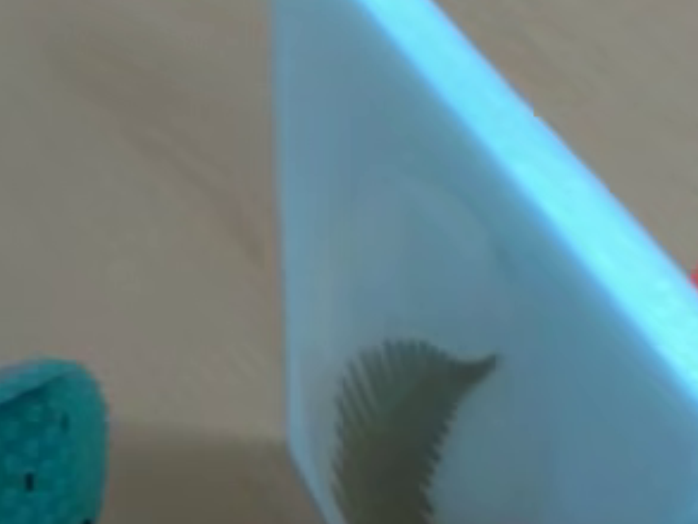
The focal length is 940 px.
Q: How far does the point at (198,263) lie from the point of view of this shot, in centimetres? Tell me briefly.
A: In this image, the depth of the point at (198,263) is roughly 20.1 cm.
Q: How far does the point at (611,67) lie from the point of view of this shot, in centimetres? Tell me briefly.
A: In this image, the depth of the point at (611,67) is roughly 23.6 cm.
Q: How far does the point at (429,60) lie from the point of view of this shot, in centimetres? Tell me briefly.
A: In this image, the depth of the point at (429,60) is roughly 7.8 cm.
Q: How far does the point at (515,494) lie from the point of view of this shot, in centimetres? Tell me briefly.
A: In this image, the depth of the point at (515,494) is roughly 9.1 cm.
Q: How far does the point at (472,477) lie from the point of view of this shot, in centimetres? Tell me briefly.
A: In this image, the depth of the point at (472,477) is roughly 9.8 cm.
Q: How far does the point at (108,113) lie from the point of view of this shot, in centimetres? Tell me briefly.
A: In this image, the depth of the point at (108,113) is roughly 22.6 cm.
